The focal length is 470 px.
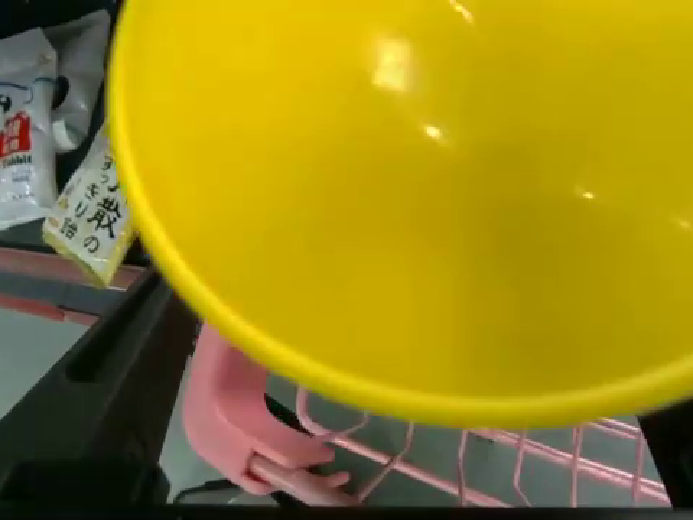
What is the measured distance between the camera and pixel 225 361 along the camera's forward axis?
14.3cm

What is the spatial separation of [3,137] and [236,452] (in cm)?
55.1

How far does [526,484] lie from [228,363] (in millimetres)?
735

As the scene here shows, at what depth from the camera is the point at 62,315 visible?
106.0 centimetres

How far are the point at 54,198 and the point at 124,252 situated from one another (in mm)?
143

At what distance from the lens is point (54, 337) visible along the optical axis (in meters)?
1.132

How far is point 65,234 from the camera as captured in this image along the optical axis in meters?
0.466

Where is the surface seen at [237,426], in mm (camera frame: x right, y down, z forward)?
(-31, 47, 133)

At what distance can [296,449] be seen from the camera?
0.132m

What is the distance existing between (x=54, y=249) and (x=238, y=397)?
0.425 metres

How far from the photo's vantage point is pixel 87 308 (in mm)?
1020

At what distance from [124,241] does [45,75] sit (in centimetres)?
23.5

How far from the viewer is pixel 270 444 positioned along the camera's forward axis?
0.424 ft

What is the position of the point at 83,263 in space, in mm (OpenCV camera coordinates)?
(-247, 4, 450)

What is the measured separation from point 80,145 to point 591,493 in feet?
2.697

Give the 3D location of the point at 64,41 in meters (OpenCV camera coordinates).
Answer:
(-0.319, -0.247, 0.541)

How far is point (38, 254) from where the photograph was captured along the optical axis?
1.676 ft

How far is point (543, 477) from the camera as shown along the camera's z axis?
72.2 cm
